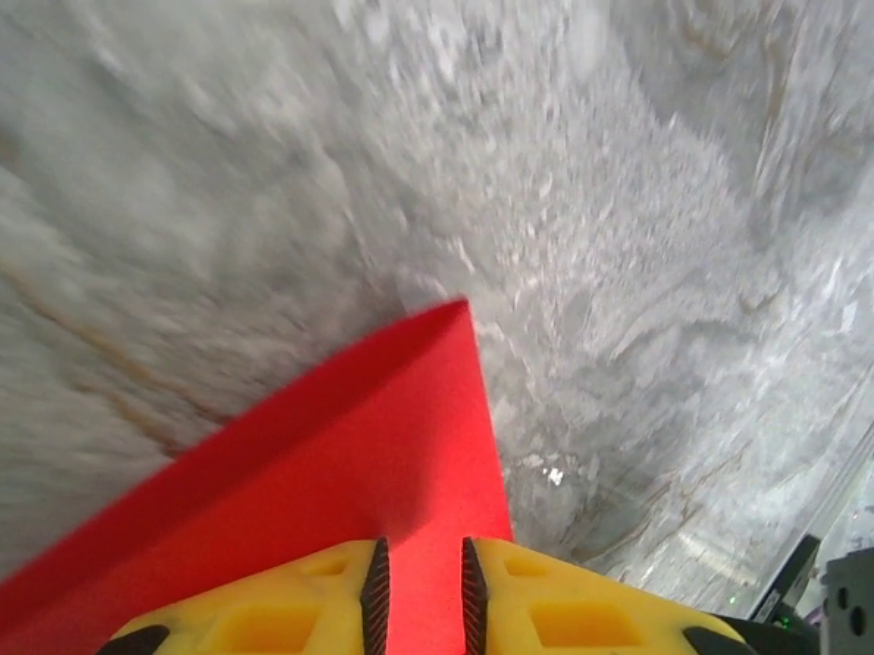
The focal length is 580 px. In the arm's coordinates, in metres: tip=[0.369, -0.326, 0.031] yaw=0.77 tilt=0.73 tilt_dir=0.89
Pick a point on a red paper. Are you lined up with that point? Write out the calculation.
Red paper: at (375, 447)
Spot straight below the gripper: (380, 534)
Gap right in the picture ≈ 0.000 m
Gap up in the picture ≈ 0.018 m
Picture right, in the arm's axes = (cos(yaw), sin(yaw)) = (cos(0.77), sin(0.77)) = (0.718, 0.696)
Picture up, in the arm's axes = (-sin(yaw), cos(yaw)) = (-0.696, 0.718)
Move = gap right × picture right + gap up × picture up = 0.000 × (0.718, 0.696) + 0.018 × (-0.696, 0.718) = (-0.013, 0.013) m
New position = tip + move = (0.369, -0.326) + (-0.013, 0.013) = (0.356, -0.313) m
Length of the move = √((-0.013)² + 0.013²) = 0.018 m
Lined up (within 0.02 m)? 0.018 < 0.02, so yes
